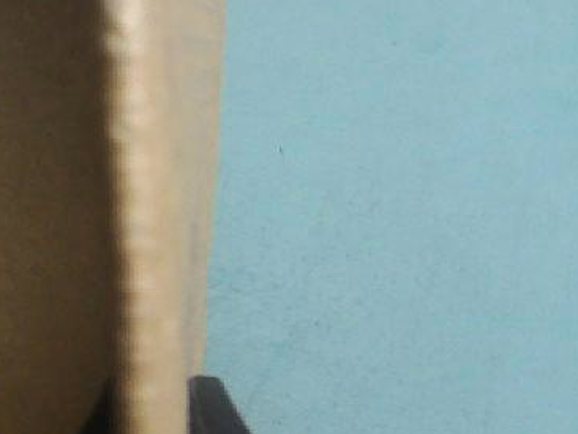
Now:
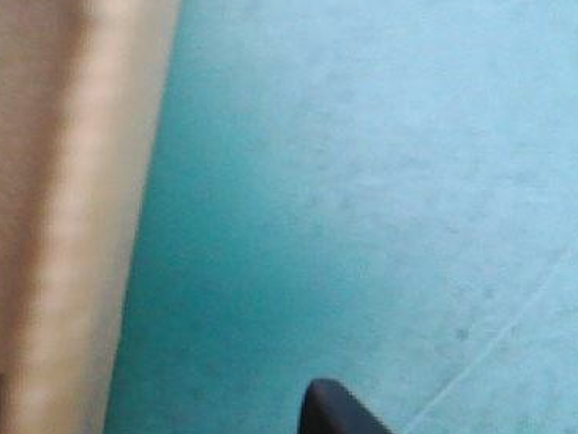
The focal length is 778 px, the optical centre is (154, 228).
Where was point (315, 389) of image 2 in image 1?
on the gripper
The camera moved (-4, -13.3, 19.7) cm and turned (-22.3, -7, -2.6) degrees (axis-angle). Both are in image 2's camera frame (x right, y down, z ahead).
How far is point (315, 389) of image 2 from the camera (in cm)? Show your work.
In image 1: it moves with the camera, so can't triangulate
Estimated depth ≈ 11.4 cm
